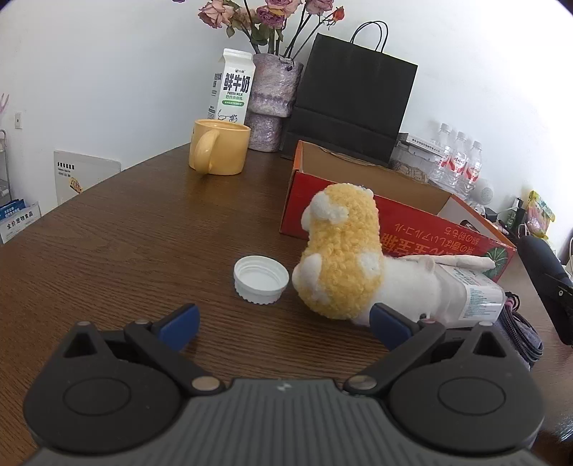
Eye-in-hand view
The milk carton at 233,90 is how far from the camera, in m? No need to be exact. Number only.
0.51

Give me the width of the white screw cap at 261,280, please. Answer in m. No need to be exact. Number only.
0.04

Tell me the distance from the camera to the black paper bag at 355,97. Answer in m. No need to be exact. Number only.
0.54

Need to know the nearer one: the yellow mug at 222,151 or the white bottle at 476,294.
white bottle

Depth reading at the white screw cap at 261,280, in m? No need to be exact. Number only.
0.19

